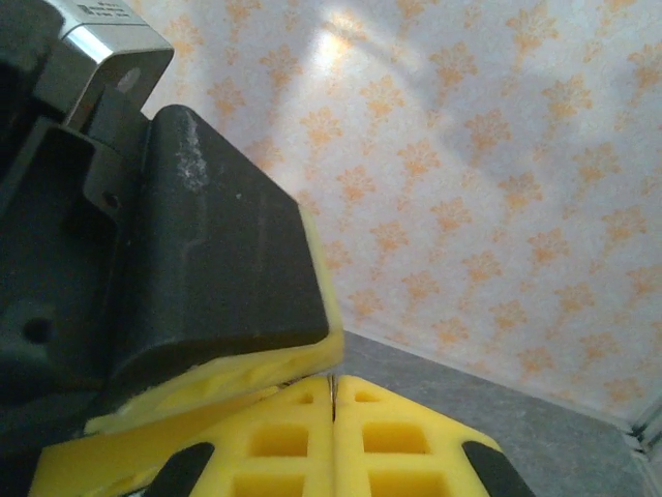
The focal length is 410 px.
The z-distance from the camera to the surface at (x=557, y=68) is 48.3 cm.
From the viewpoint of this photo, the surface at (x=162, y=201) is 6.4 cm away.
The depth at the surface at (x=537, y=143) is 52.0 cm.
